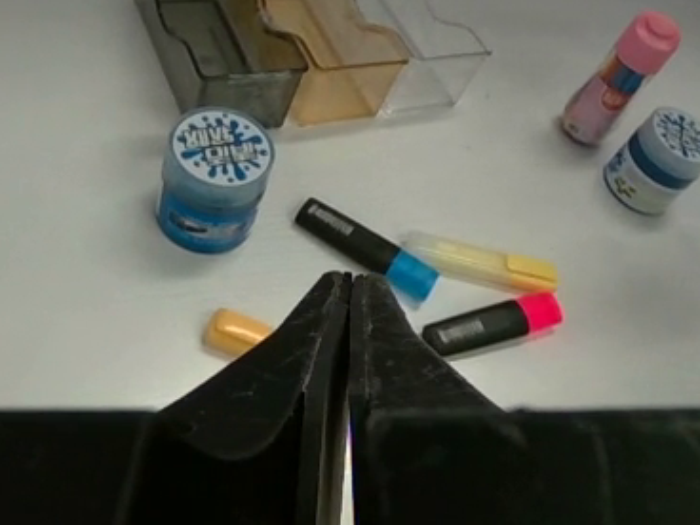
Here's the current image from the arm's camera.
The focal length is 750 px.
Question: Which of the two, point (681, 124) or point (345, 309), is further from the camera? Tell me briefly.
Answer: It would be point (681, 124).

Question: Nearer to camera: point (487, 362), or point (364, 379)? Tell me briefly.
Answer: Point (364, 379) is in front.

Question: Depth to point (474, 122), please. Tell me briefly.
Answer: Roughly 62.8cm from the viewpoint.

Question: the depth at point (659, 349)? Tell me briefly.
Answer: Close to 54.9cm.

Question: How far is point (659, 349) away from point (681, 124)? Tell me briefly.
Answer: Around 19.1cm, point to point.

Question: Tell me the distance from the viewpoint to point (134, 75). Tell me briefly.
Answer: I'd estimate 54.1cm.

